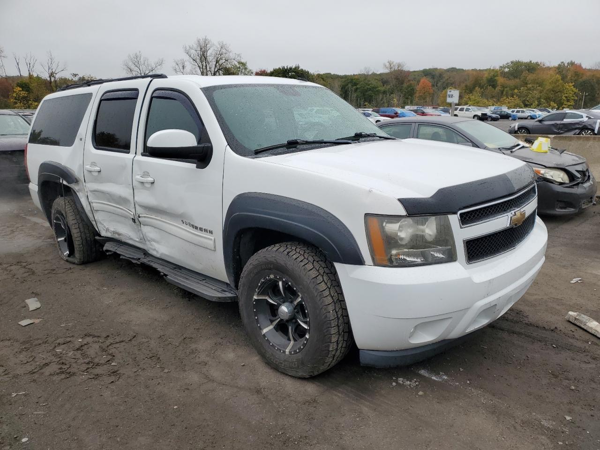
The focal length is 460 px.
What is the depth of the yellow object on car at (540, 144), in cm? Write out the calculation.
Opposite edges: (531, 146), (550, 146)
Real span ≈ 30.9 cm
Span in pixels = 550 − 531 = 19 px
Distance = focal length × real span ÷ span in pixels = 460 × 30.9 ÷ 19 = 748.1 cm
